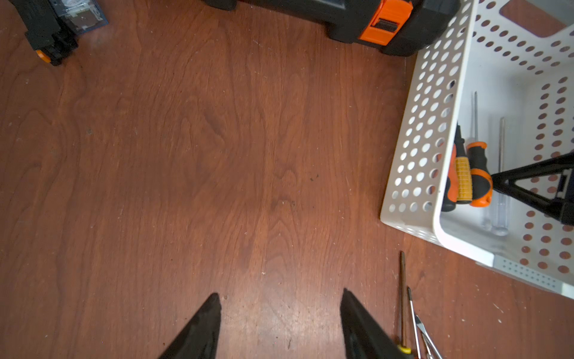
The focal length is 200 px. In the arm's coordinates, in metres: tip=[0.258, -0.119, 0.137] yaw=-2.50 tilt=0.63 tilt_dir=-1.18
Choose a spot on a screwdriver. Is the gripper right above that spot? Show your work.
Screwdriver: at (475, 150)
Where the gripper would land: (259, 251)
Gap right in the image ≈ 0.279 m
Gap up in the image ≈ 0.114 m
Image right, in the arm's axes = (cos(yaw), sin(yaw)) = (cos(-2.50), sin(-2.50)) = (-0.801, -0.598)
Image up, in the arm's axes = (-sin(yaw), cos(yaw)) = (0.598, -0.801)
Move = gap right × image right + gap up × image up = 0.279 × (-0.801, -0.598) + 0.114 × (0.598, -0.801) = (-0.155, -0.258) m
New position = tip + move = (0.258, -0.119) + (-0.155, -0.258) = (0.103, -0.377) m
Length of the move = √((-0.155)² + (-0.258)²) = 0.301 m
Lined up (within 0.02 m)? 0.301 ≥ 0.02, so no
